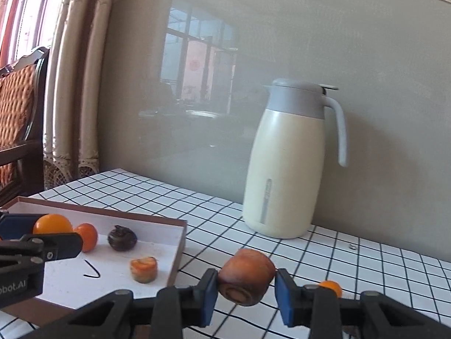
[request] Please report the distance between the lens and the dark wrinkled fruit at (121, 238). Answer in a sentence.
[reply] The dark wrinkled fruit at (121, 238) sits 37.0cm from the camera.
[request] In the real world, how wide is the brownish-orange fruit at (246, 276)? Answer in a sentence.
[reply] The real-world width of the brownish-orange fruit at (246, 276) is close to 2.6cm.
